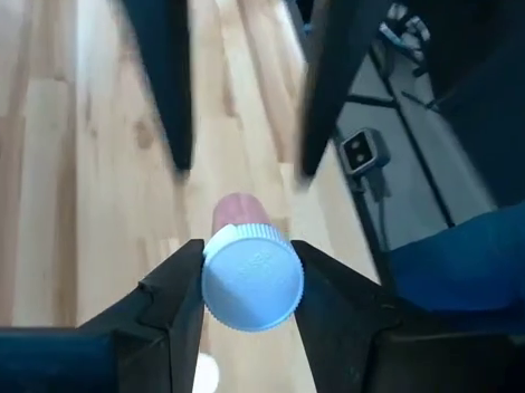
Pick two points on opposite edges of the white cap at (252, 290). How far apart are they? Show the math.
True size ~ 2.6 cm
Edge pixels: (252, 224), (252, 331)
Apparent size = 331 - 224 = 107 px
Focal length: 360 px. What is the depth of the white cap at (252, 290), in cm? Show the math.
Distance = focal length * true size / apparent size = 360 * 2.6 / 107 = 8.7 cm
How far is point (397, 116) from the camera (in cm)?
211.6
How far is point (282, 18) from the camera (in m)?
0.561
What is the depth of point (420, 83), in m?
2.350
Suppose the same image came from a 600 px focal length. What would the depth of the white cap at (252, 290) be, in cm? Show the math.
Distance = focal length * true size / apparent size = 600 * 2.6 / 107 = 14.6 cm
